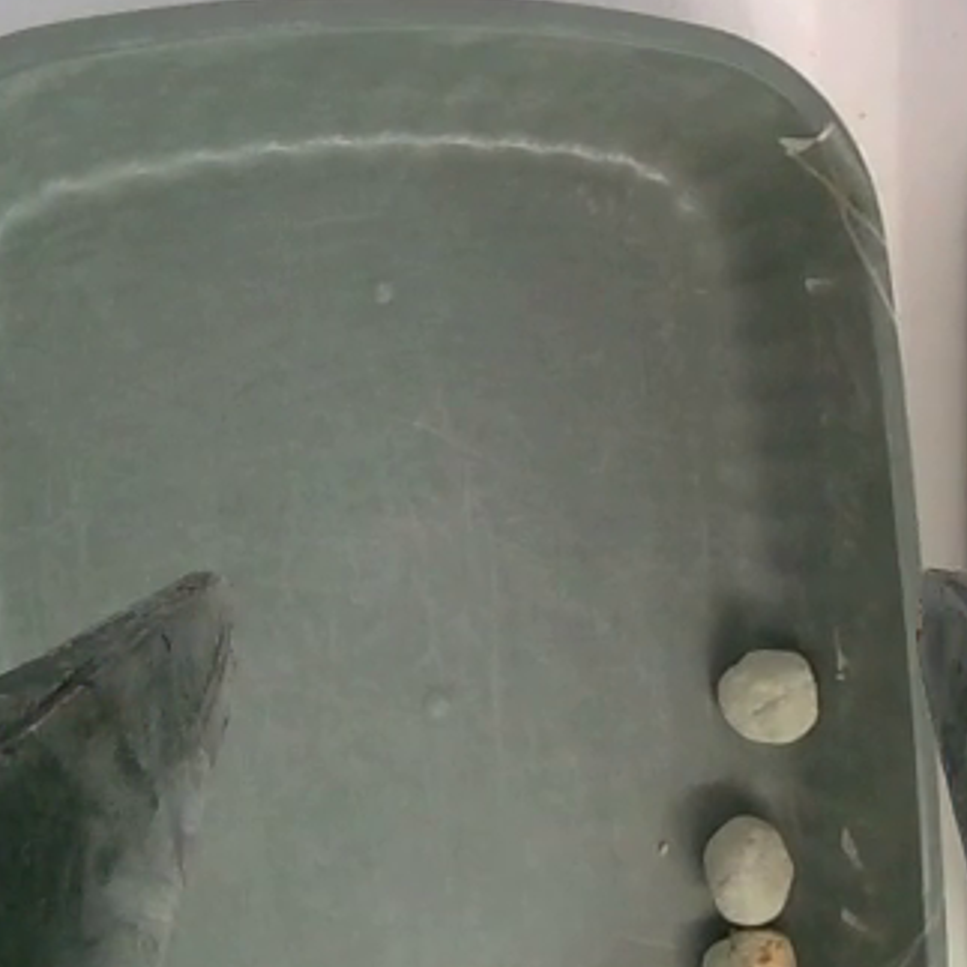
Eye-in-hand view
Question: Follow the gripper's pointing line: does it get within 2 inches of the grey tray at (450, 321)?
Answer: no

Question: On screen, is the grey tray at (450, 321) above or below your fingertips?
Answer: above

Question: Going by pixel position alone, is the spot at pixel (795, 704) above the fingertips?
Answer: no

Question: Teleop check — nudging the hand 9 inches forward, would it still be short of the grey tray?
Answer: no

